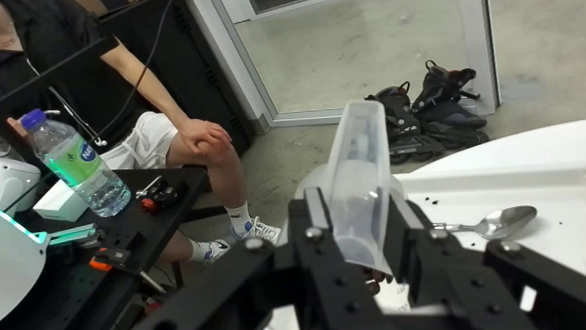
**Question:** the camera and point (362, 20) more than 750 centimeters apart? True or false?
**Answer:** false

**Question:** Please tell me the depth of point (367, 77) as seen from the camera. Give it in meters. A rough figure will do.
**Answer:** 2.49

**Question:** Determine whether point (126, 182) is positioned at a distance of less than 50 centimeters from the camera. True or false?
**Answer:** false

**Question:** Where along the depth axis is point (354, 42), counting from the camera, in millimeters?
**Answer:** 2925

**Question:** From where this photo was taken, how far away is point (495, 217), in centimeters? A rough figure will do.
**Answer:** 47

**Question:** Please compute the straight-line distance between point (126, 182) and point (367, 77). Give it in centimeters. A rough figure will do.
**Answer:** 201

